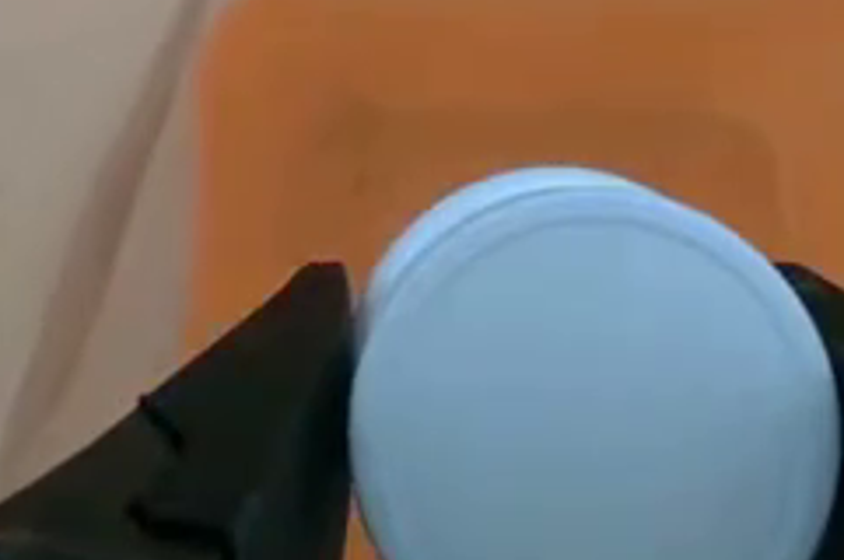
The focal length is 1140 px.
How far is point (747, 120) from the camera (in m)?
0.252
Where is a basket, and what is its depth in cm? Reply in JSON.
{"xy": [747, 183], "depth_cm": 24.9}
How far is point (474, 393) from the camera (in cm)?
8.2
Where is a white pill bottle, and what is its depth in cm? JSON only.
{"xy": [597, 425], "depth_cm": 8.2}
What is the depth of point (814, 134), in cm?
25.2
